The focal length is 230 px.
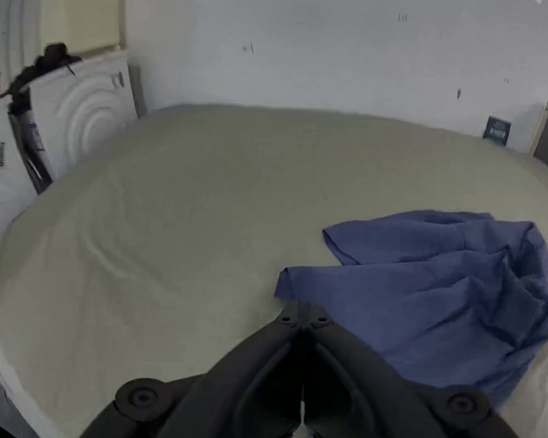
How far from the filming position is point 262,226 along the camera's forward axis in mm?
322

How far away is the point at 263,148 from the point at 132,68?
1038 millimetres

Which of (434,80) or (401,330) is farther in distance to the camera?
(434,80)

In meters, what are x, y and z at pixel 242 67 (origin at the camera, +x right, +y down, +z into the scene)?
(-0.154, -0.644, 0.856)

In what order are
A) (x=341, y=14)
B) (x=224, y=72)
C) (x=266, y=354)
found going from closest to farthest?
(x=266, y=354)
(x=341, y=14)
(x=224, y=72)

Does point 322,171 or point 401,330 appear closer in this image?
point 401,330

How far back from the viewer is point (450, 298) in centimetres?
21.0

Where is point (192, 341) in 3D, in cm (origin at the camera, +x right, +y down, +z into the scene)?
(-8.6, 12.4, 20.8)

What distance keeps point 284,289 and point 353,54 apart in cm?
92.4

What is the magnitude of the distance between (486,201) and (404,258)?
11.90 inches

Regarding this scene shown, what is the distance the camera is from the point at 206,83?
3.046ft

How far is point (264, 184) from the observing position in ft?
1.296

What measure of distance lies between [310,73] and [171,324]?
964mm

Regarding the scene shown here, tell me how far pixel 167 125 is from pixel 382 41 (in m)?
0.856

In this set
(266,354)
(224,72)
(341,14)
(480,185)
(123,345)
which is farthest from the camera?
(224,72)

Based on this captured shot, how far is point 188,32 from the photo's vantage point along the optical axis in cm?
76.8

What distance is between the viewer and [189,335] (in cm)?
21.3

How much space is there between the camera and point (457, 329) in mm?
187

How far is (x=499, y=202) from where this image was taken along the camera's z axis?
34.4cm

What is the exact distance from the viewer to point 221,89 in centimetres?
93.8

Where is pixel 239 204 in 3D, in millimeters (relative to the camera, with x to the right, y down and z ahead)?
(-54, -23, 359)

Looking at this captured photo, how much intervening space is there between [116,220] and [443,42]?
1.207 meters

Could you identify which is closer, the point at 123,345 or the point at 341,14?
the point at 123,345
